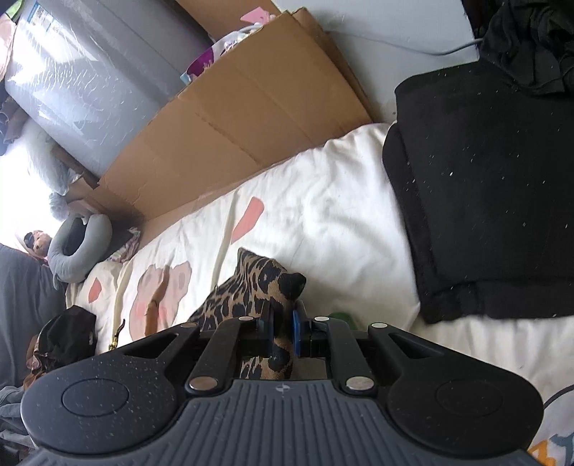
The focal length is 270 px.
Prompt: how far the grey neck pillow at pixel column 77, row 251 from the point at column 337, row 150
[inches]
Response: Roughly 30.5 inches.

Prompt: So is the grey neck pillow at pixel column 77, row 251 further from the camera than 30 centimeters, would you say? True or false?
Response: True.

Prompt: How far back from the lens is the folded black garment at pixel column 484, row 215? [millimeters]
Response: Roughly 156 millimeters.

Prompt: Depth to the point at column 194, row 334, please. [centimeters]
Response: Roughly 8.3 centimeters.

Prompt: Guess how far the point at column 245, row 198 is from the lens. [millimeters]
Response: Roughly 431 millimeters.

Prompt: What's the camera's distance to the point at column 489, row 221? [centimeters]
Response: Roughly 15.2 centimeters.

